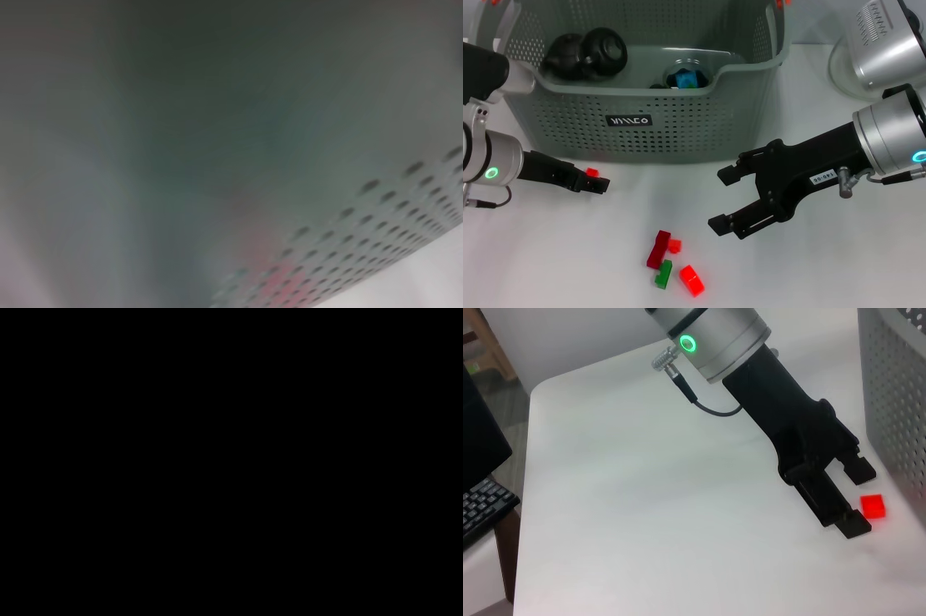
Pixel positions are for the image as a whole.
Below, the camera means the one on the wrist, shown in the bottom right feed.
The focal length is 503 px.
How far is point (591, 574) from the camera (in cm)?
41.9
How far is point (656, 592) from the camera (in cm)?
38.8
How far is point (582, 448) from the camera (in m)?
0.55
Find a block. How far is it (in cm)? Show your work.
Pixel: (872, 507)
Edge pixels: (871, 495), (875, 518)
Apparent span = sqrt((875 - 871)^2 + (518 - 495)^2) = 23 px
Physical span: about 1.8 cm
Distance = focal length * physical span / apparent span = 503 * 1.8 / 23 = 39.4 cm
